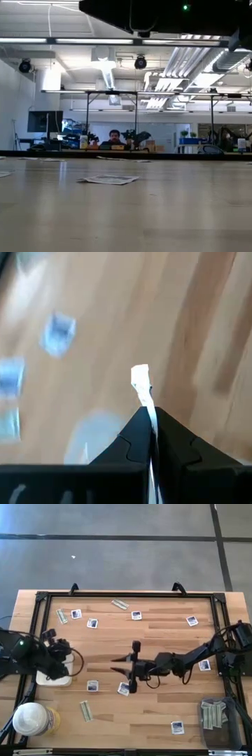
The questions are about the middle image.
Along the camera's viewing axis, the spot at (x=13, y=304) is 15.0 inches out.
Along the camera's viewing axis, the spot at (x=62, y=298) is 13.9 inches out.
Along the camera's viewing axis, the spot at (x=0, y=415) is 13.5 inches out.
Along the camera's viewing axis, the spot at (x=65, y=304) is 13.7 inches out.
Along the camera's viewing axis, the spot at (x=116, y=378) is 11.7 inches out.
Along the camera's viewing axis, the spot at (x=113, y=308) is 12.6 inches out.
